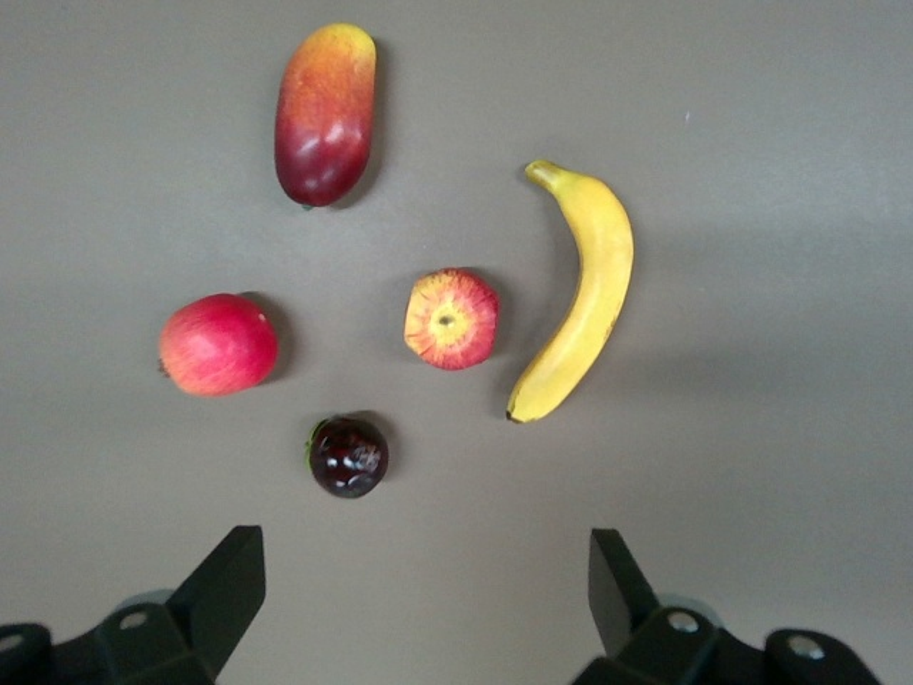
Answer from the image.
Query: Relative distance to fingertips: is the plain red round fruit or the apple closer?
(A) the apple
(B) the plain red round fruit
Result: A
Query: Relative distance to fingertips: is the oblong red-yellow mango or the dark plum closer?
(A) the oblong red-yellow mango
(B) the dark plum
Result: B
Query: What would it take, sideways and vertically, for the arm to point at the yellow banana?
(A) right 0.09 m, down 0.08 m
(B) left 0.09 m, up 0.08 m
(C) right 0.09 m, up 0.08 m
(D) left 0.09 m, down 0.08 m
Result: C
Query: Along the approach vector, what's the offset from the TCP to the yellow banana?
(A) 0.35 m
(B) 0.23 m
(C) 0.54 m
(D) 0.82 m
Result: B
